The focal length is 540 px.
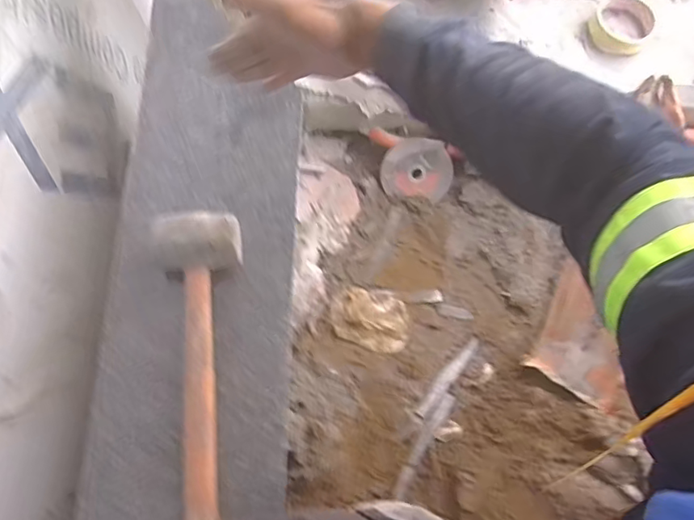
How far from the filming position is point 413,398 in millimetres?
758

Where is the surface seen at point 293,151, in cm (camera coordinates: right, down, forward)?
(-6.9, -13.6, 67.9)

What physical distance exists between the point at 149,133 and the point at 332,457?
19.08 inches

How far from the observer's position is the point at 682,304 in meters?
0.262

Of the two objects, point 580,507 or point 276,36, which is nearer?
point 276,36

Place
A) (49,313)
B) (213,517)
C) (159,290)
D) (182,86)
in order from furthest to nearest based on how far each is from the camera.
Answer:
(49,313)
(182,86)
(159,290)
(213,517)

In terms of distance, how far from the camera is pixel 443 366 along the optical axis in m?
0.781

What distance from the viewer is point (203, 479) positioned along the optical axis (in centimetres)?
53.0

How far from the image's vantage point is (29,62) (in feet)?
2.443

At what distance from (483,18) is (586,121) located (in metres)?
0.552

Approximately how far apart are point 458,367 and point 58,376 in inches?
23.54

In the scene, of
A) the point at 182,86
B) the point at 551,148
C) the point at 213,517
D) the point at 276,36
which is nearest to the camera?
the point at 551,148

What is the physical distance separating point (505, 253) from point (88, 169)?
2.296 feet

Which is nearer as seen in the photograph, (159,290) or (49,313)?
(159,290)

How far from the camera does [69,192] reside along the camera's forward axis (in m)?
0.832

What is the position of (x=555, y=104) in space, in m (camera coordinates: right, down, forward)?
(0.128, -0.096, 0.349)

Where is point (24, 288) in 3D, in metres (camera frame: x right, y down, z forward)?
(-0.450, 0.040, 0.716)

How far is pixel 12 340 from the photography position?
68.5cm

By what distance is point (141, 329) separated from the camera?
0.584m

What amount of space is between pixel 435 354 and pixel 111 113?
29.32 inches

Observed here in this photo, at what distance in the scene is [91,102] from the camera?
924 mm

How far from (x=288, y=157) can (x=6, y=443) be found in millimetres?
524
